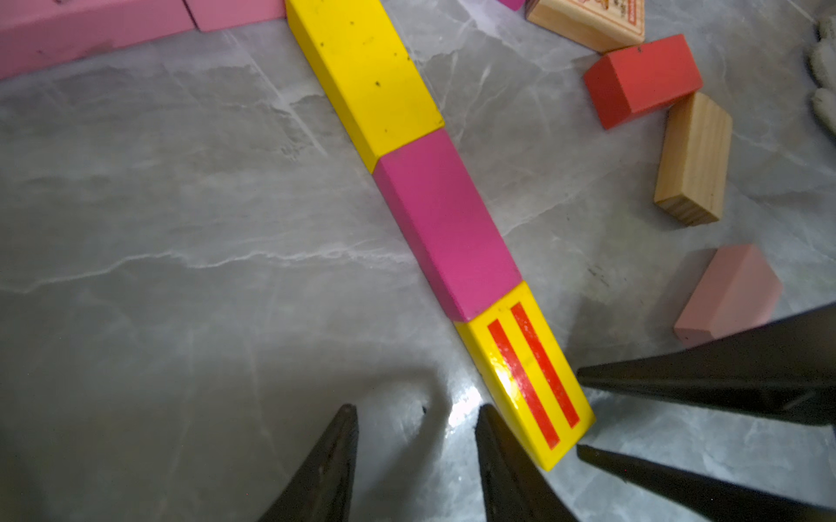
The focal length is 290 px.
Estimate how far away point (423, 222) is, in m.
0.10
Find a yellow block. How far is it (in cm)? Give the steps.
Location: (509, 339)
Edges: (491, 306), (568, 450)
Apparent size = sqrt((568 - 491)^2 + (450 - 306)^2) = 163 px
Physical size: about 5.6 cm
Depth = focal length * physical size / apparent size = 290 * 5.6 / 163 = 10.0 cm
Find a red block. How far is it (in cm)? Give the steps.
Location: (645, 77)
Edges: (630, 47), (654, 110)
Apparent size = sqrt((654 - 630)^2 + (110 - 47)^2) = 67 px
Physical size: about 3.1 cm
Depth = focal length * physical size / apparent size = 290 * 3.1 / 67 = 13.4 cm
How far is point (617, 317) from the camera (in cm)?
13.8
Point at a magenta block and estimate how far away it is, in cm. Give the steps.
Location: (422, 178)
Edges: (405, 146), (489, 306)
Apparent size = sqrt((489 - 405)^2 + (306 - 146)^2) = 181 px
Physical size: about 6.0 cm
Depth = focal length * physical size / apparent size = 290 * 6.0 / 181 = 9.6 cm
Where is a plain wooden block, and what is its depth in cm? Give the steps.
Location: (698, 135)
Edges: (662, 155), (727, 162)
Apparent size = sqrt((727 - 662)^2 + (162 - 155)^2) = 65 px
Physical size: about 3.3 cm
Depth = focal length * physical size / apparent size = 290 * 3.3 / 65 = 14.7 cm
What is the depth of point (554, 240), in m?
0.13
